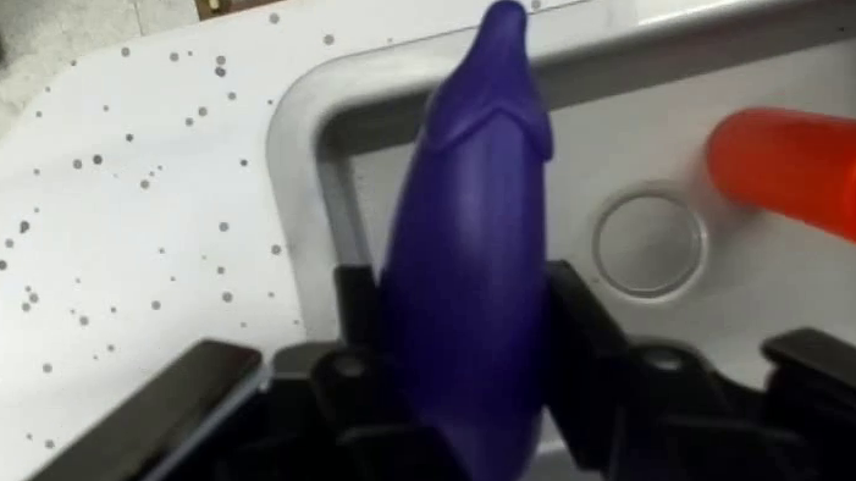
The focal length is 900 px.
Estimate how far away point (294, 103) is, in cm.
26.0
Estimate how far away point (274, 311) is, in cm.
26.8
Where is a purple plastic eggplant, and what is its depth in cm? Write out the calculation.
Location: (469, 259)
Endpoints: (388, 245), (545, 248)
Size in pixels = √((545 − 388)² + (248 − 245)²) = 157 px
Real size ≈ 2.6 cm
Distance from the camera = focal length × real size / size in pixels = 900 × 2.6 / 157 = 14.9 cm
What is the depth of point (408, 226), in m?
0.151
